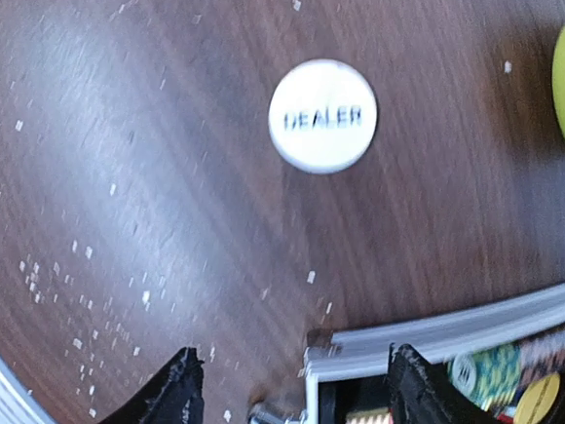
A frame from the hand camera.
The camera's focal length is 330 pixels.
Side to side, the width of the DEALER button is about 0.050 m.
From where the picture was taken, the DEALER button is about 0.145 m away.
